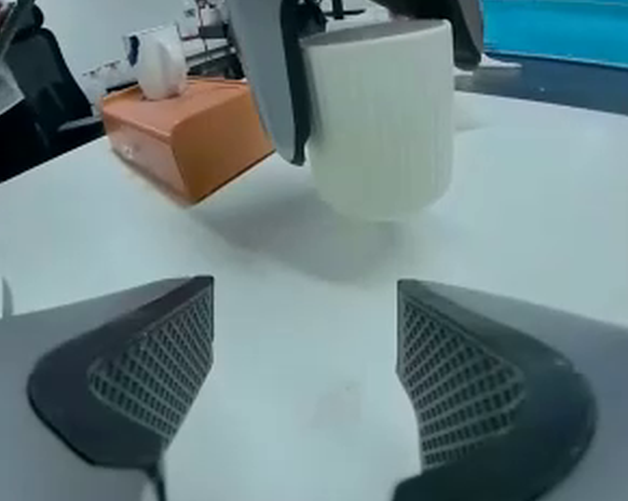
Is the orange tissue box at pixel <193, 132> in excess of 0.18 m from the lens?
Yep
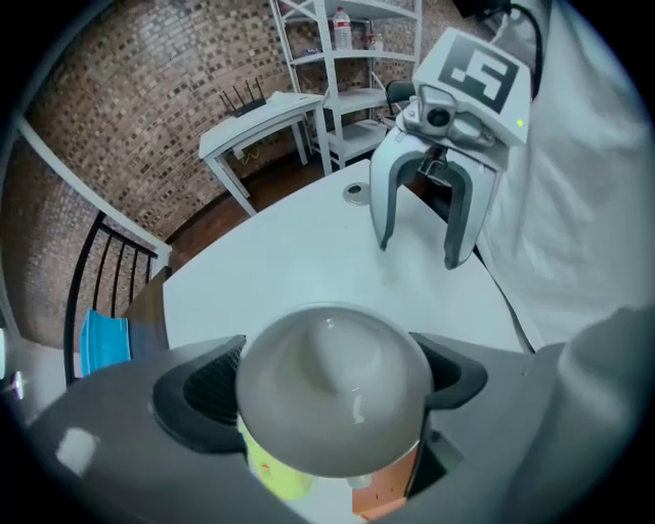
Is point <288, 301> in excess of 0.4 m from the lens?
Nope
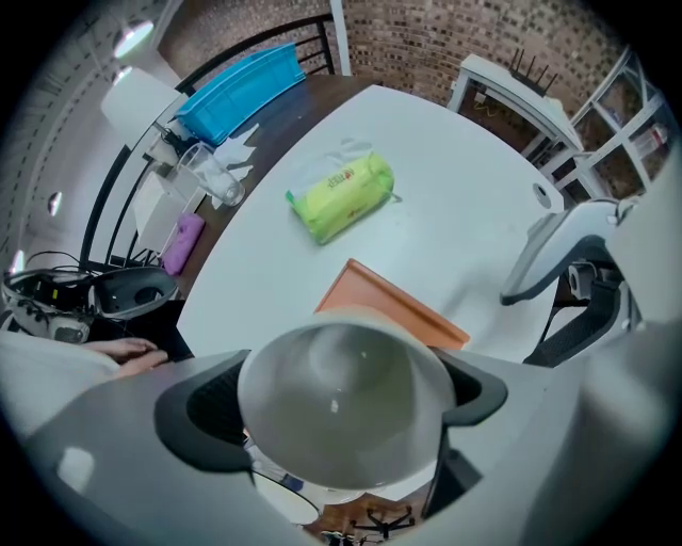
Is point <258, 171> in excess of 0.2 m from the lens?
Yep
